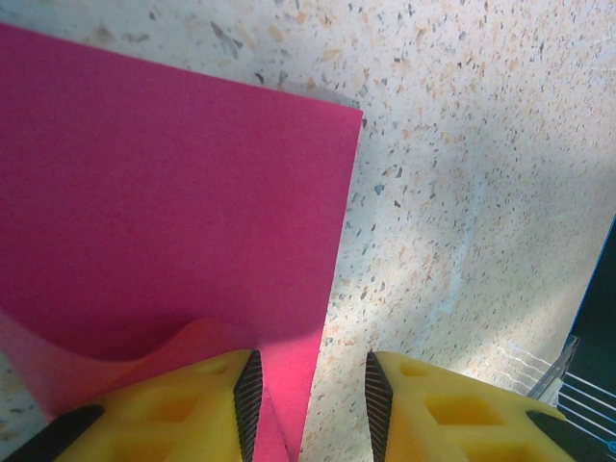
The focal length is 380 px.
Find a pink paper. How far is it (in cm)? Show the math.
Pixel: (174, 199)
Opposite edges: (121, 384), (181, 71)
Span in the image = √((181 − 121)² + (384 − 71)²) = 319 px
Real span ≈ 5.8 cm
Depth = focal length × real span ÷ span in the image = 380 × 5.8 ÷ 319 = 6.9 cm
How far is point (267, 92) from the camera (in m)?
0.073
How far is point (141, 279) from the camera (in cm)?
6.6
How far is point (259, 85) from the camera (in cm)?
7.2
